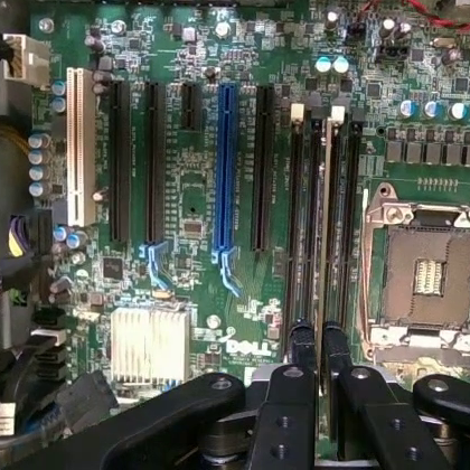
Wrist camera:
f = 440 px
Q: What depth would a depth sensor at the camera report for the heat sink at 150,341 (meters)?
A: About 0.254 m
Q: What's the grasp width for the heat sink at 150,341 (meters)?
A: About 0.045 m
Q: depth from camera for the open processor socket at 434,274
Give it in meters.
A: About 0.246 m
